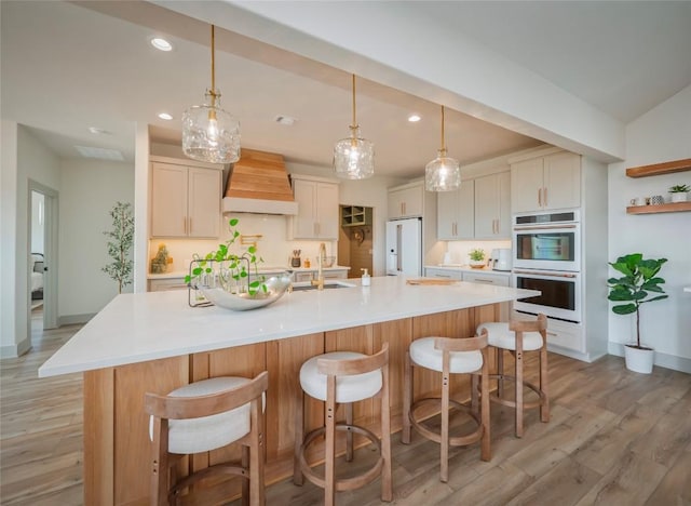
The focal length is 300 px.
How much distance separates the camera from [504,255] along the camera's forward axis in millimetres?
4250

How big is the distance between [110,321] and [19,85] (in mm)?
2617

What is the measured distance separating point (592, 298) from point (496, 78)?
2701 mm

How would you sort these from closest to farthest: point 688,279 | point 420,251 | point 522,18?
point 522,18 → point 688,279 → point 420,251

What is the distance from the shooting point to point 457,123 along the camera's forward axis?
3344 millimetres

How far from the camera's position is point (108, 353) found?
104cm

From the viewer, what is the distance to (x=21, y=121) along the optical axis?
133 inches

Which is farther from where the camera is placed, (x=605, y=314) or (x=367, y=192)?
(x=367, y=192)

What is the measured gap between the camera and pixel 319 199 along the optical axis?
4930mm

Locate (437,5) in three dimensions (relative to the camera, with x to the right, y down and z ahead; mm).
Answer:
(544, -1453, 1793)

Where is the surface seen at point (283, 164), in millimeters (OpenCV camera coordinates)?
(-932, -1321, 4570)

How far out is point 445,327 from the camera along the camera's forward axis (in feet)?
7.74

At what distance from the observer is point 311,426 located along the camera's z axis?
1.79 meters

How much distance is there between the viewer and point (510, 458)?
6.07ft

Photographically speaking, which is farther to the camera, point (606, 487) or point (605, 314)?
point (605, 314)

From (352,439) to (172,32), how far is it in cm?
271

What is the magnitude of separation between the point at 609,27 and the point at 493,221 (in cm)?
261

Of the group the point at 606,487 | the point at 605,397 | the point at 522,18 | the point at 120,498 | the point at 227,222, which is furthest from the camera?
the point at 227,222

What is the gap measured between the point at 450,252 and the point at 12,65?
18.2ft

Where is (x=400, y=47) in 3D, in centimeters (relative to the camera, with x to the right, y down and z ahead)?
(31, -118, 174)

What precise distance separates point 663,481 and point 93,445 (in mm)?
2881

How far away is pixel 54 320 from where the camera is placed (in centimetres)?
455
